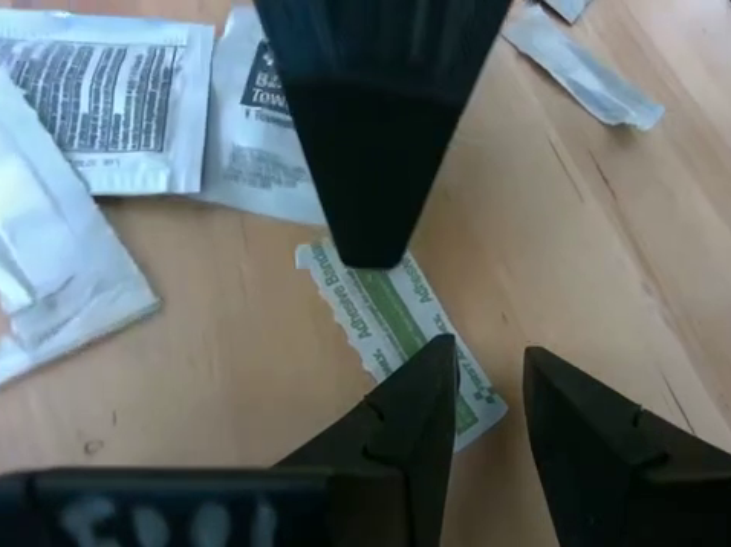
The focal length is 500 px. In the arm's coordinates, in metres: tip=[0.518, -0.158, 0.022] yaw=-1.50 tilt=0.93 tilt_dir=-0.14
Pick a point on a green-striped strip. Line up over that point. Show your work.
Green-striped strip: at (401, 324)
Where the gripper would land: (482, 365)
Offset right in the image ~ -0.019 m
Offset up in the image ~ 0.007 m
Image right, in the arm's axes = (cos(yaw), sin(yaw)) = (cos(-1.50), sin(-1.50)) = (0.071, -0.997)
Image up, in the arm's axes = (-sin(yaw), cos(yaw)) = (0.997, 0.071)
Move = offset right * image right + offset up * image up = -0.019 * (0.071, -0.997) + 0.007 * (0.997, 0.071) = (0.006, 0.019) m
Target = tip + move = (0.518, -0.158) + (0.006, 0.019) = (0.524, -0.139) m
Length of the move = sqrt(0.006**2 + 0.019**2) = 0.01992 m
Already lined up (within 0.02 m)? 0.01992 < 0.02, so yes
